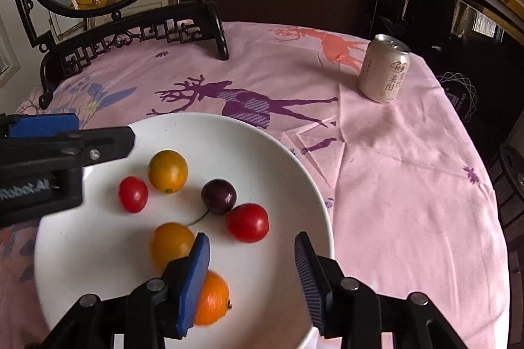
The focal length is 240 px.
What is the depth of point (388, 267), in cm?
17.2
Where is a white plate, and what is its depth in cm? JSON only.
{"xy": [100, 267], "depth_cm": 16.8}
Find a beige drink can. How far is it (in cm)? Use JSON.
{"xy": [384, 68], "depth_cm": 25.8}
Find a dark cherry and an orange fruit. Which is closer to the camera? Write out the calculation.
Dark cherry: at (219, 195), depth ≈ 18.3 cm
Orange fruit: at (214, 298), depth ≈ 12.9 cm
Comparison: 12.9 < 18.3
Closer: orange fruit
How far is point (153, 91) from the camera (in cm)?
30.7
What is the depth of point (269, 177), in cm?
20.5
